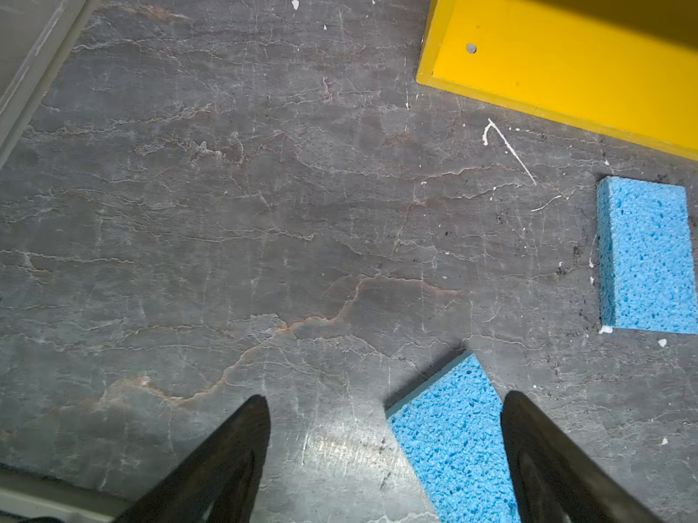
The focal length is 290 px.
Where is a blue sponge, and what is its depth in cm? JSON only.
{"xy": [647, 276], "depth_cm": 24.3}
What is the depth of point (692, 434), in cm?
23.7
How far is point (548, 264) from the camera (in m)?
0.249
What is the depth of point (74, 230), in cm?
21.3
